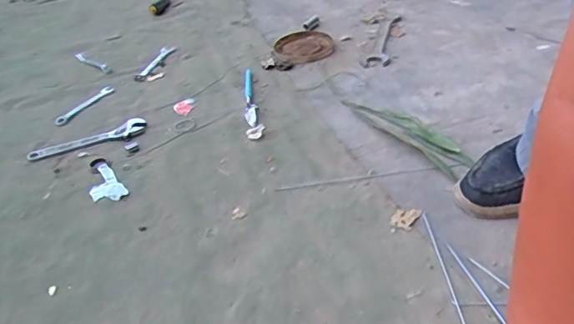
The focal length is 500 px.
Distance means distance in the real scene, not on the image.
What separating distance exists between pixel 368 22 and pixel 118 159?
632 millimetres

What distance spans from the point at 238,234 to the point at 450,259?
0.852 feet

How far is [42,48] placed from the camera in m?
1.150

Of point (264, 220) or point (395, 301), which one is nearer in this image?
point (395, 301)

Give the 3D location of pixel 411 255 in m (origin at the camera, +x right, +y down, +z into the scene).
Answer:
(0.144, 0.109, 0.583)

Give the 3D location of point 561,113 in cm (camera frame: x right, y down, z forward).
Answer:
(13.1, -2.3, 24.0)

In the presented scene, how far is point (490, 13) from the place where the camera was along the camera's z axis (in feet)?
3.594

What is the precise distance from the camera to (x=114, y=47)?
1.149 metres

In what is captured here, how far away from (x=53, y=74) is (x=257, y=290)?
0.745m

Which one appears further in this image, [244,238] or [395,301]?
[244,238]

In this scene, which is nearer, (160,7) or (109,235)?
(109,235)

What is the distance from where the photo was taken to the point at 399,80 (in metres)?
0.911

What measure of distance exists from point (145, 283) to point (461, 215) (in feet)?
1.268

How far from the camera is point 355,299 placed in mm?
546

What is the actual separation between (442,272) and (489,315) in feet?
0.213

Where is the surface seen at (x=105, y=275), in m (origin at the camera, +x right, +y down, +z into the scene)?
(-0.218, 0.136, 0.606)

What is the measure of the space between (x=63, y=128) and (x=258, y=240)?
462 millimetres

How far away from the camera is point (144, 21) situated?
4.100 ft

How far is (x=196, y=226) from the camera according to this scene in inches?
26.17

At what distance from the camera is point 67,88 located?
3.282ft

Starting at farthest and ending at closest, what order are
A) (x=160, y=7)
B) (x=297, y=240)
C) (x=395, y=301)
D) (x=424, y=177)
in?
(x=160, y=7)
(x=424, y=177)
(x=297, y=240)
(x=395, y=301)

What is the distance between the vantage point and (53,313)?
1.857 feet

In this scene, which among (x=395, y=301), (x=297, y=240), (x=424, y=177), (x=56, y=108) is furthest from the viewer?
(x=56, y=108)
